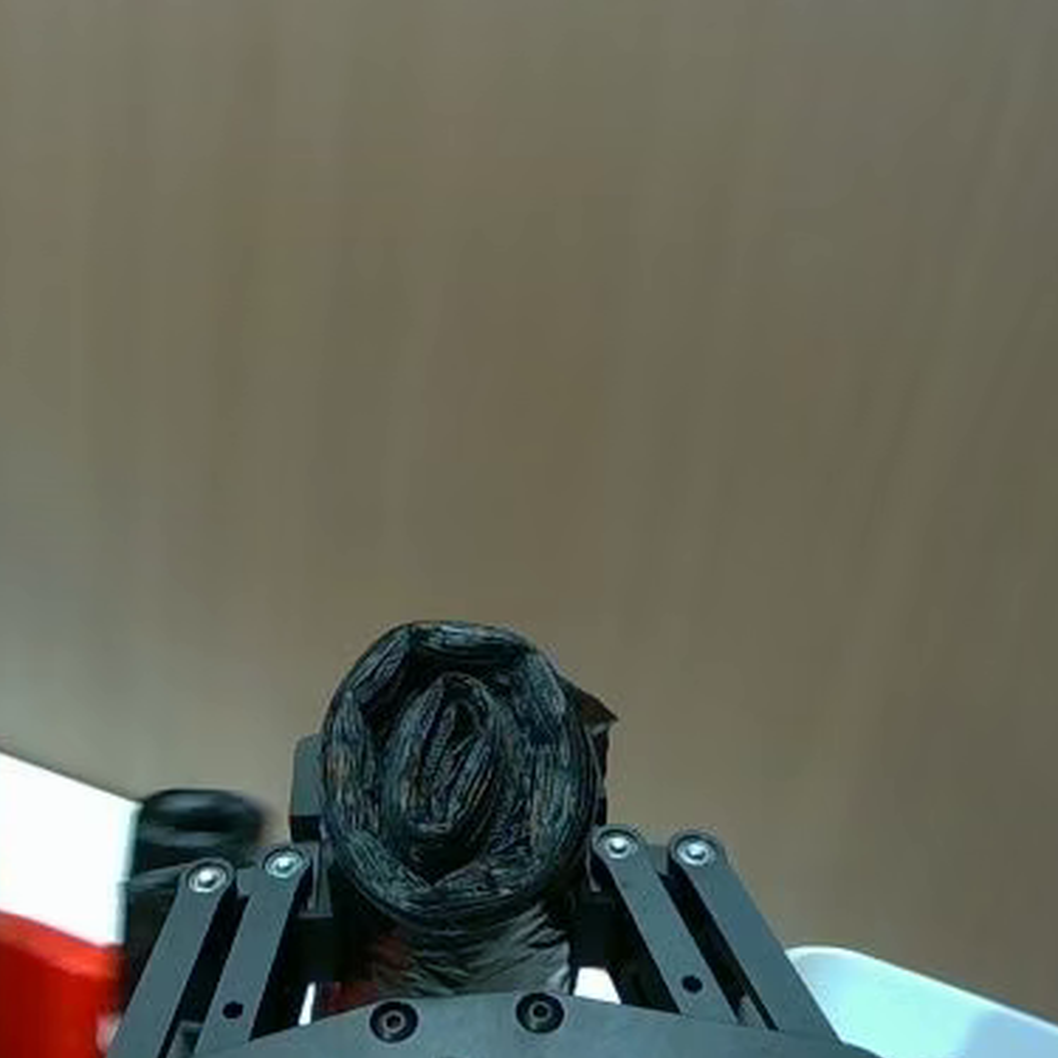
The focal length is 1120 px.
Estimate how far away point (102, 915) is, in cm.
52.9
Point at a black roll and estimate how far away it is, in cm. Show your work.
Location: (464, 757)
Opposite edges: (323, 808), (599, 808)
Span in pixels = 599 - 323 = 276 px
Actual span ≈ 3.3 cm
Depth = focal length · actual span / span in pixels = 1120 · 3.3 / 276 = 13.4 cm
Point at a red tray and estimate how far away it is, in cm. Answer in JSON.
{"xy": [49, 983], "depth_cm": 41.4}
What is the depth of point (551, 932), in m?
0.130
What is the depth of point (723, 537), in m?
0.455
